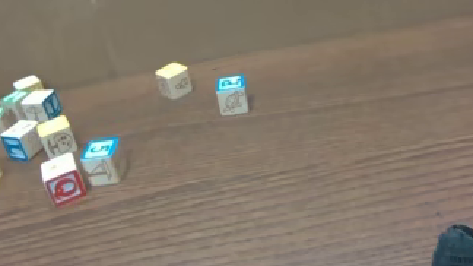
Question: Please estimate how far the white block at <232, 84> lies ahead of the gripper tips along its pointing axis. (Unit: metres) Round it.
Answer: 0.36

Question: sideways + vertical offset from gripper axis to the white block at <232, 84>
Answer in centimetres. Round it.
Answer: 2 to the right, 14 down

